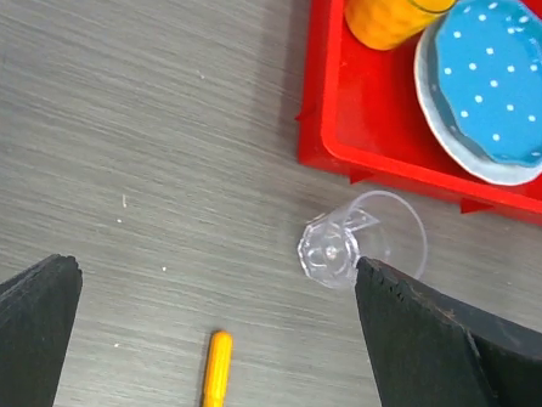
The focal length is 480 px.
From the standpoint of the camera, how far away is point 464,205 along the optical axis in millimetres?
541

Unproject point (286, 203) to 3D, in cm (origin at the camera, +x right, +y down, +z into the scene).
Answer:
(1.4, 0.0, 46.4)

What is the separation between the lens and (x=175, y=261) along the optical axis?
406 millimetres

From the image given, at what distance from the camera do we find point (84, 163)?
0.389 meters

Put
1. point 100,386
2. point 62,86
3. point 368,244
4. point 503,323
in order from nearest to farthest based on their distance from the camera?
1. point 503,323
2. point 100,386
3. point 62,86
4. point 368,244

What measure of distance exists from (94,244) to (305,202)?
0.204 metres

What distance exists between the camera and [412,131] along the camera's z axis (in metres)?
0.544

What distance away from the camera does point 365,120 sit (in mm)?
521

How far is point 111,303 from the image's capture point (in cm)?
37.6

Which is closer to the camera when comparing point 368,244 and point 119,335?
point 119,335

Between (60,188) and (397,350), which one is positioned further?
(60,188)

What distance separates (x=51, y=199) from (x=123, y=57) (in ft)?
0.480

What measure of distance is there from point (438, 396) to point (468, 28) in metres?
0.536

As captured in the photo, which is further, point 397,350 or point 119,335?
point 119,335

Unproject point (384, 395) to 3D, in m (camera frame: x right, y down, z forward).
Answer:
(0.029, 0.050, 0.126)

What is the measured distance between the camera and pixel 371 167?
16.40 inches

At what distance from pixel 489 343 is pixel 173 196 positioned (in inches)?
14.13

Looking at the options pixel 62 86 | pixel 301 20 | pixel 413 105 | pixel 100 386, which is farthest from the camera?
pixel 413 105

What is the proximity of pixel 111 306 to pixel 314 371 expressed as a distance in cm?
19.3

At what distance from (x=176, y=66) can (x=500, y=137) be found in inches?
13.79

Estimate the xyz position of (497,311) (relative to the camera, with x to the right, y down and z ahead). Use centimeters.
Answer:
(25.0, 12.0, 55.0)

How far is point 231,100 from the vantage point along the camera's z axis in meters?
0.462

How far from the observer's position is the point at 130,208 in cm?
39.8
